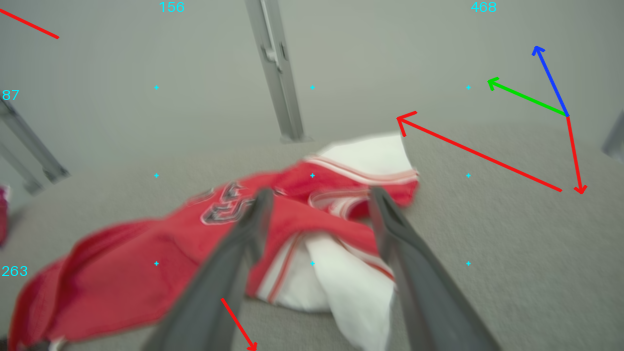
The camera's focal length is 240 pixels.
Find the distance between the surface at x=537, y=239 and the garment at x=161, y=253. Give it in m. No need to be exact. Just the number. 0.35
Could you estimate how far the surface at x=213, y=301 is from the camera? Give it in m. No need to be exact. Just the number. 0.06
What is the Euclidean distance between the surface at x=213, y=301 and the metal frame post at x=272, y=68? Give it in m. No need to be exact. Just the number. 0.70
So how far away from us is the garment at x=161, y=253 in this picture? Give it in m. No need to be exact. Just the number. 0.23
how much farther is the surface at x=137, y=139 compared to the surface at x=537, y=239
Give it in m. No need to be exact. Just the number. 0.65
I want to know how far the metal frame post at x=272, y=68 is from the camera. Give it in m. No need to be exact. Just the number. 0.67
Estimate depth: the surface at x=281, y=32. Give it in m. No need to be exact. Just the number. 0.61
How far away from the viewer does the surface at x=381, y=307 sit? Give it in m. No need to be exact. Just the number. 0.14
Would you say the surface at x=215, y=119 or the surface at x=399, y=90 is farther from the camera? surface at x=215, y=119
